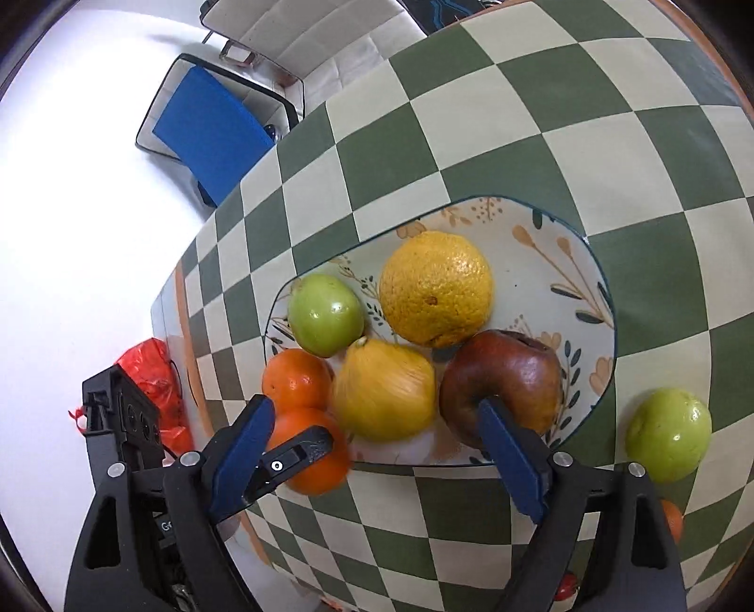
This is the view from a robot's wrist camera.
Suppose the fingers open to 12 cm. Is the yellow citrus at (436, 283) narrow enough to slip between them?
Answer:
yes
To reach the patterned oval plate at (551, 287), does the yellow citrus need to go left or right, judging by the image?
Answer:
right
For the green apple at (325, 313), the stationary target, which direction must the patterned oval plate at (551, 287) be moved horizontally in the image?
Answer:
left
